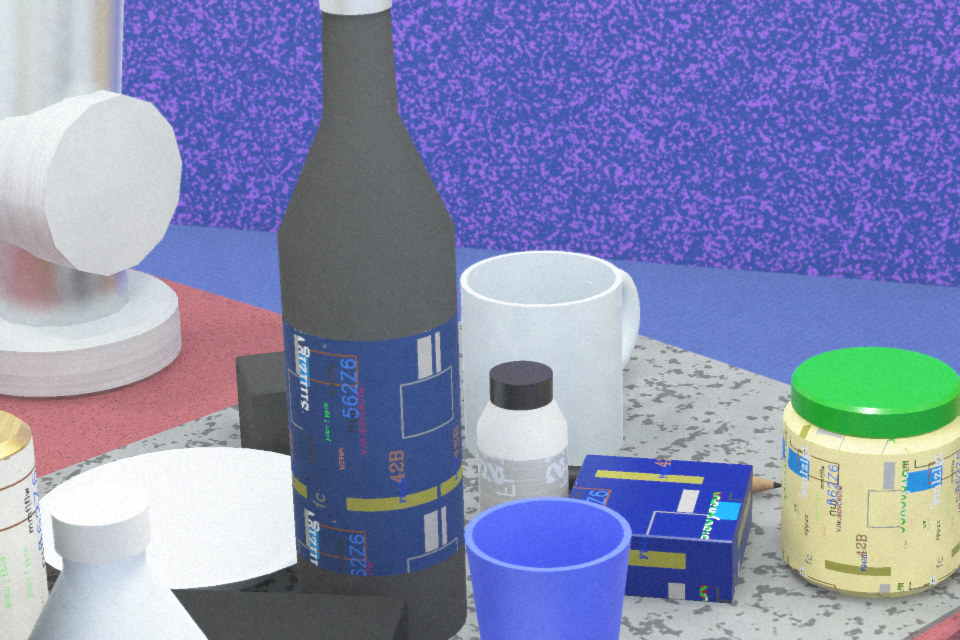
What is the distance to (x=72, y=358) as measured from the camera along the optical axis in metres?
1.343

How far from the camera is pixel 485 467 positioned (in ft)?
3.748

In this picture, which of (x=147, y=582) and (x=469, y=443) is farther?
(x=469, y=443)

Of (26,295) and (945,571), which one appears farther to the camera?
(26,295)

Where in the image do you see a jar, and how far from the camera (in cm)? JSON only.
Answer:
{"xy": [872, 472], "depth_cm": 107.5}

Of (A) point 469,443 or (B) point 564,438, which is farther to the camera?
(A) point 469,443

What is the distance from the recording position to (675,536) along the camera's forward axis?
43.17 inches

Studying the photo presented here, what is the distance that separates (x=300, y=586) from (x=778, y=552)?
233 mm

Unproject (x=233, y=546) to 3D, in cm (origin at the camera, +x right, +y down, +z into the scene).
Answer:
(-11.9, 10.9, 116.2)

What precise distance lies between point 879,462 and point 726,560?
0.083 m

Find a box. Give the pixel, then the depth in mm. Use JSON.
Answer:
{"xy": [675, 522], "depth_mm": 1110}

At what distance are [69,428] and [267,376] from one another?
14.6 cm

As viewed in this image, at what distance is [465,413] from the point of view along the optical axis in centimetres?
126.6

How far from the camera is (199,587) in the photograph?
1087 mm

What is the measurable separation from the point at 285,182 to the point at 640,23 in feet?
2.074

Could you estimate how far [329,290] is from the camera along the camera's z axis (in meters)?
1.005

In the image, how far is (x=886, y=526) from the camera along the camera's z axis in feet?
3.556

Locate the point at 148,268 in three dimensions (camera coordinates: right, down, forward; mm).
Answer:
(-500, -78, 3638)

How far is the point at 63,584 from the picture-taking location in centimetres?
74.4
